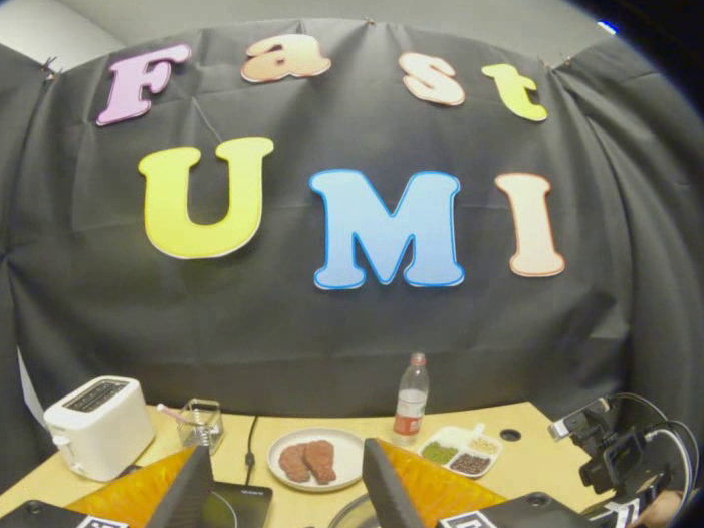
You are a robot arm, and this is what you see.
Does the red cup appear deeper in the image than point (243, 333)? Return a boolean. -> I can't spot any red cup.
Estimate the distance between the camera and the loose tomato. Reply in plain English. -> I can't spot any loose tomato.
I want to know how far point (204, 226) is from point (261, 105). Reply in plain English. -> Straight line: 392 millimeters.
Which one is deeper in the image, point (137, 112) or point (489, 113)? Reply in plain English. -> Probably point (489, 113).
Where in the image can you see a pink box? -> I don't see the pink box anywhere in the frame.
